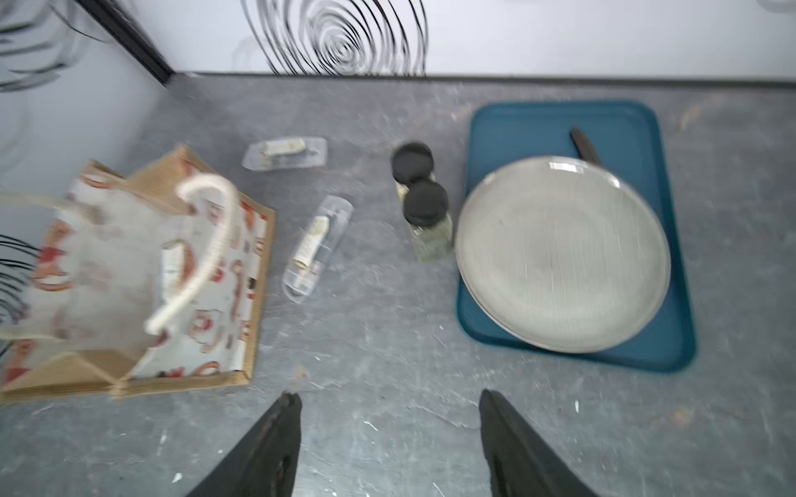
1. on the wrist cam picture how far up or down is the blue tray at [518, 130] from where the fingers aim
up: 0.052 m
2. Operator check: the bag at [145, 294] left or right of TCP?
left
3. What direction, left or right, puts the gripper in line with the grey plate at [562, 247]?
right
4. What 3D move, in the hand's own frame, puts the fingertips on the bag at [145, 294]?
left: 0.301 m, down: 0.112 m, forward: 0.216 m
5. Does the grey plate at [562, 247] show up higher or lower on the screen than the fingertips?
higher
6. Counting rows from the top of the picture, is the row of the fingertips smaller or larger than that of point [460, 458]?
smaller
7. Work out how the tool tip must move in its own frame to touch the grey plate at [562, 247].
right: 0.190 m, down: 0.050 m, forward: 0.216 m
